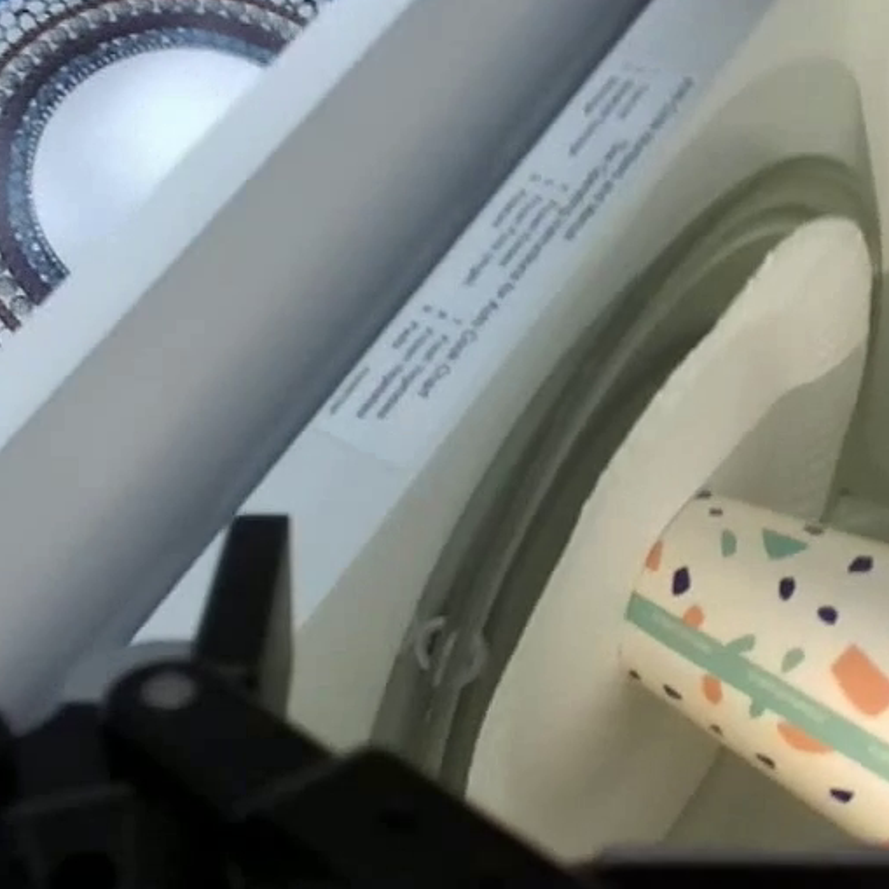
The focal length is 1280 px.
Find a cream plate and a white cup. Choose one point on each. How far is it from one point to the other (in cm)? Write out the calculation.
Cream plate: pixel (570, 662), depth ≈ 33.8 cm
White cup: pixel (821, 662), depth ≈ 32.6 cm
Difference across the image ≈ 6.2 cm
Depth difference = 33.8 − 32.6 = 1.2 cm
Straight-line distance = √(difference across the image² + depth difference²) = √(6.2² + 1.2²) = 6.3 cm
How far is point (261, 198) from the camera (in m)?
0.265
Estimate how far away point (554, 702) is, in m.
0.338
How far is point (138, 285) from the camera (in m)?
0.250
